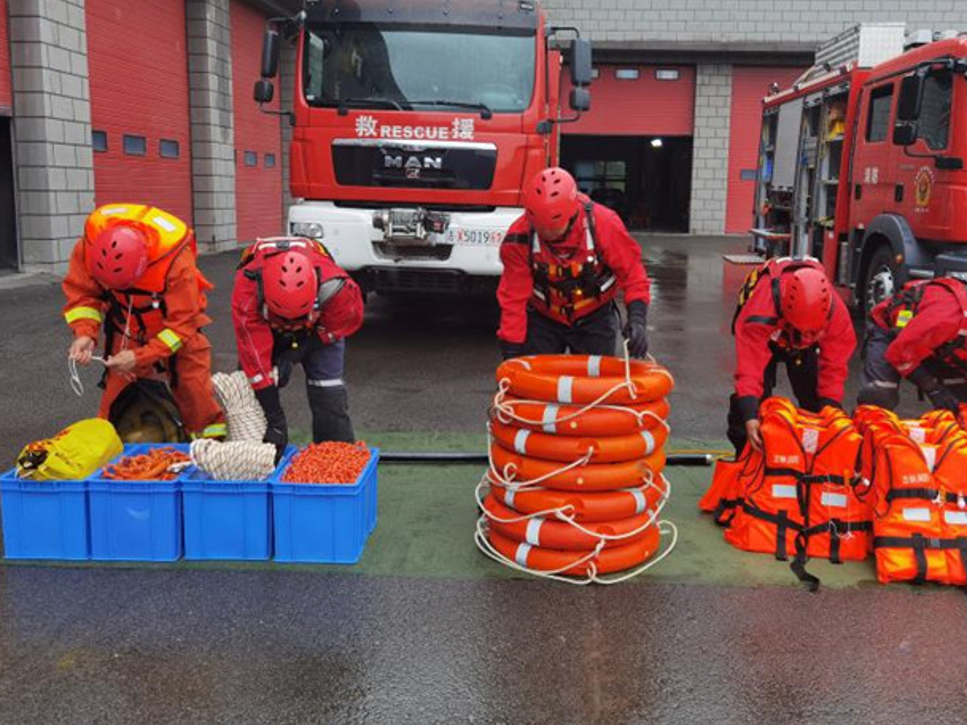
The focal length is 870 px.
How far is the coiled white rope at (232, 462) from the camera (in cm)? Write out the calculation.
Edges: (189, 459), (275, 462)
Real span ~ 38.2 cm
Apparent span = sqrt((275 - 189)**2 + (462 - 459)**2) = 86 px
Distance = focal length * real span / apparent span = 870 * 38.2 / 86 = 386.4 cm
